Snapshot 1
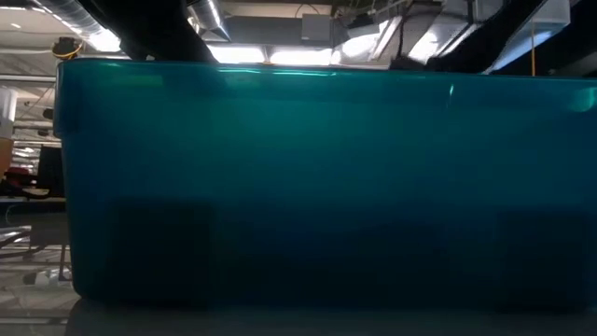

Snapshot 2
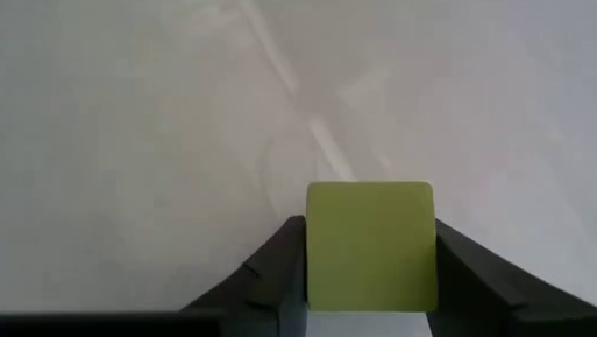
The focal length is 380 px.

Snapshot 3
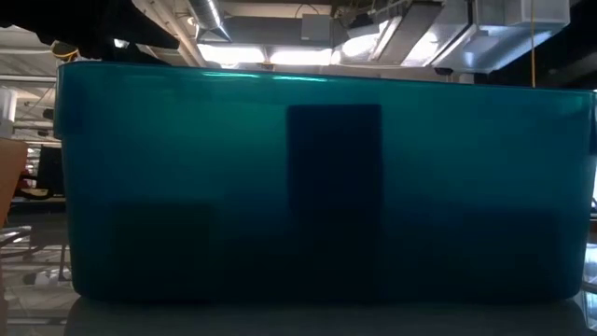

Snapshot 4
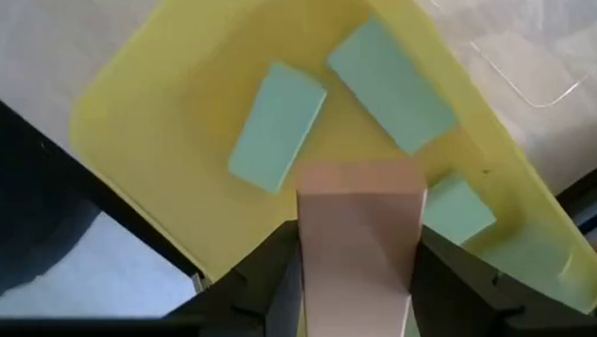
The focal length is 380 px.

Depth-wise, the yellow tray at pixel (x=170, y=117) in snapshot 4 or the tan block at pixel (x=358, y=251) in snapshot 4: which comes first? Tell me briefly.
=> The tan block is nearer.
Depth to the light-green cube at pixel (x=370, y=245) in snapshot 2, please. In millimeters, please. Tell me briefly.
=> I'd estimate 90 millimetres.
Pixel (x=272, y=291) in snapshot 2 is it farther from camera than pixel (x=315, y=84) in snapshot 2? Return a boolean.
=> false
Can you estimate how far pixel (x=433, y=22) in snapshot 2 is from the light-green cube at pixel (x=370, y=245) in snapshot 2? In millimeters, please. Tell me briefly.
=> About 114 millimetres, straight-line.
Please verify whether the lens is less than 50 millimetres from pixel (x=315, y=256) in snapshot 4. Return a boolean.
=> false
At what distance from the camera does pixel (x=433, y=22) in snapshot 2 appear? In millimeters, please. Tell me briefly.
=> The camera is 160 millimetres from pixel (x=433, y=22) in snapshot 2.
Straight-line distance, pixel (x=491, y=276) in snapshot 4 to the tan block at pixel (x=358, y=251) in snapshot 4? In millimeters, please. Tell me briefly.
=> Somewhere around 29 millimetres.
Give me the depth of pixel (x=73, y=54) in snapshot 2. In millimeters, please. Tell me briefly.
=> I'd estimate 157 millimetres.
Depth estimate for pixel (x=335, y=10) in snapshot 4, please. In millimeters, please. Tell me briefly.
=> Roughly 179 millimetres.
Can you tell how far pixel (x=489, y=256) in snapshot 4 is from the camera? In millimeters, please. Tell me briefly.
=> Somewhere near 202 millimetres.
